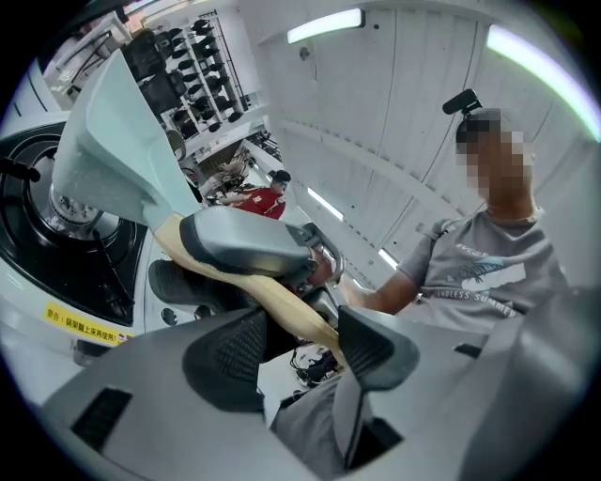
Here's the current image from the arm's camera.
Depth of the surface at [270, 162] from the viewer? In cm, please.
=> 524.0 cm from the camera.
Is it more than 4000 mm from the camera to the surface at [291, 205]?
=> Yes.
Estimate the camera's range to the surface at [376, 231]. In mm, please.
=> Looks like 2803 mm.
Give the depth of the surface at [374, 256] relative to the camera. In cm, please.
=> Depth: 333.2 cm.
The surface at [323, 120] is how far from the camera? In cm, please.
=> Roughly 203.1 cm from the viewpoint.
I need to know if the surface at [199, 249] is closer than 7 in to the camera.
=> Yes.
